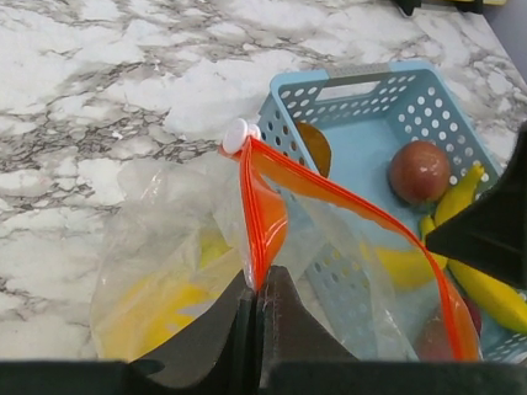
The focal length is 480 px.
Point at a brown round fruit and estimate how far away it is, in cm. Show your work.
Position in the image: (419, 176)
Endpoints: (389, 172), (450, 172)
Size in the image = 450 - 389 = 61 px
Real size ≈ 5.8 cm
Depth = focal length * real size / size in the image = 480 * 5.8 / 61 = 45.6 cm
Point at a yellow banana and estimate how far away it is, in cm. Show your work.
Position in the image: (466, 192)
Endpoints: (435, 220), (484, 171)
Size in the image = sqrt((484 - 435)^2 + (220 - 171)^2) = 69 px
Real size ≈ 6.7 cm
Depth = focal length * real size / size in the image = 480 * 6.7 / 69 = 46.6 cm
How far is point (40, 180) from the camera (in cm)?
34.8
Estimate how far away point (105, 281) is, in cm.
33.2
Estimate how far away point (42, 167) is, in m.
0.353
